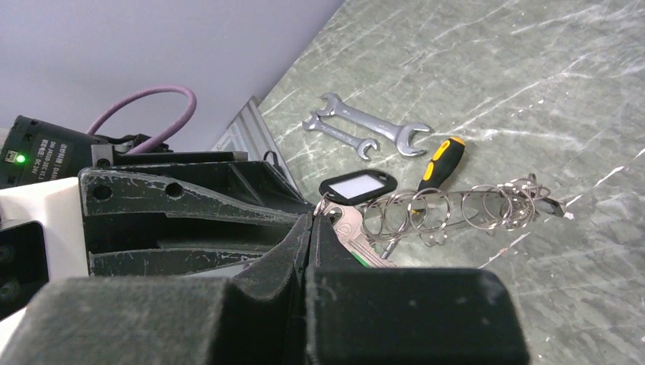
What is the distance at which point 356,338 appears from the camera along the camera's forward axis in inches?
1.17

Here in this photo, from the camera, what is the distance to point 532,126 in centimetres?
36.0

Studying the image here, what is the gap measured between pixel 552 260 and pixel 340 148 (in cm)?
31.3

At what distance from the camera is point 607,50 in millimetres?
334

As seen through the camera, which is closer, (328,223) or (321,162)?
(328,223)

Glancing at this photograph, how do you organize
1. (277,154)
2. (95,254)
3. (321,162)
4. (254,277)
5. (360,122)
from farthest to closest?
1. (277,154)
2. (321,162)
3. (360,122)
4. (95,254)
5. (254,277)

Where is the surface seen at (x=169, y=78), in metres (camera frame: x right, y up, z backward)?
(-0.292, 0.187, -0.601)

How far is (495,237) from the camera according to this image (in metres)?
0.354

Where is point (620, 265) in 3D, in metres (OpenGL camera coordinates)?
(0.257, -0.074, -0.287)

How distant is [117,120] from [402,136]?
1.741 feet

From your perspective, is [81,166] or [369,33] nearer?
[81,166]

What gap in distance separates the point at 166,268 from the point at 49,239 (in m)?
0.063

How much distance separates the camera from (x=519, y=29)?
1.298ft

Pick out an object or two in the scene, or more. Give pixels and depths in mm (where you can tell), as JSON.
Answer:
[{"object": "keys", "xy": [354, 226], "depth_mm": 158}, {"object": "black tag", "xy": [357, 185], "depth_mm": 165}, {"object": "keyring", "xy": [447, 208]}]

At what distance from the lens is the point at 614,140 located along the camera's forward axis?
1.023 feet

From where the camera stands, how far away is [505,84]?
0.389 m

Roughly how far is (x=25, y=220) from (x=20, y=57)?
0.495 metres

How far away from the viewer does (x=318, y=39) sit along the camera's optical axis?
0.627 m
